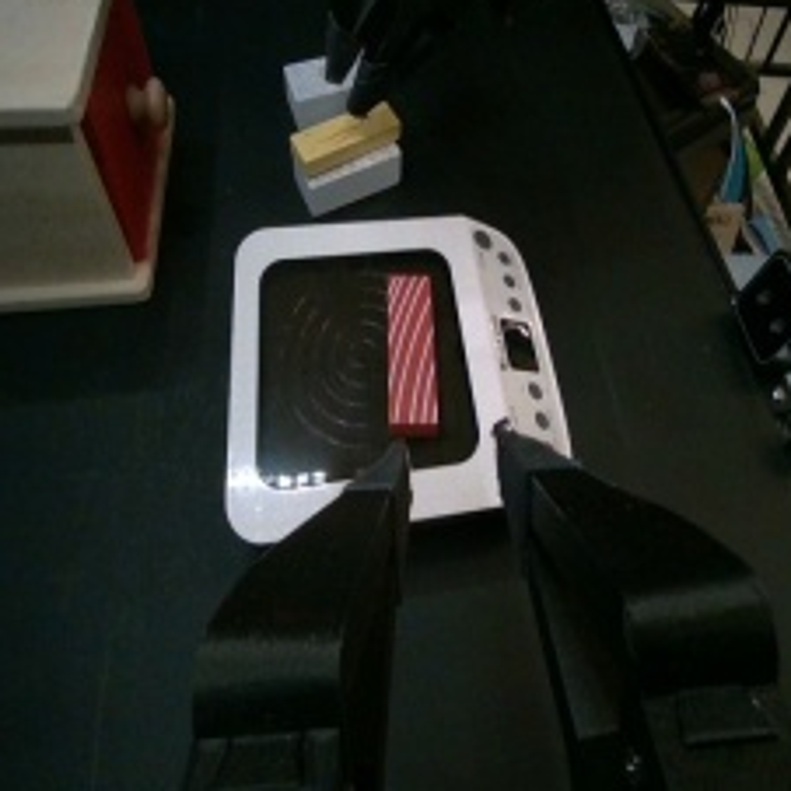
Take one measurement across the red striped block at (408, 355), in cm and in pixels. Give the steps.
Real span ≈ 2.6 cm
Opposite edges: (386, 355), (435, 355)
Span in the image = 435 − 386 = 49 px
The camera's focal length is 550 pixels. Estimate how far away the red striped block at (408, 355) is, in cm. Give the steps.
Depth = focal length × real span / span in the image = 550 × 2.6 / 49 = 29.2 cm
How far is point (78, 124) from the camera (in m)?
0.26
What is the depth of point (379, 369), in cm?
29.3
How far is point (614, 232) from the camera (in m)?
0.40
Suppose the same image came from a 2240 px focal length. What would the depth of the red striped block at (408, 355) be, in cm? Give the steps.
Depth = focal length × real span / span in the image = 2240 × 2.6 / 49 = 118.9 cm
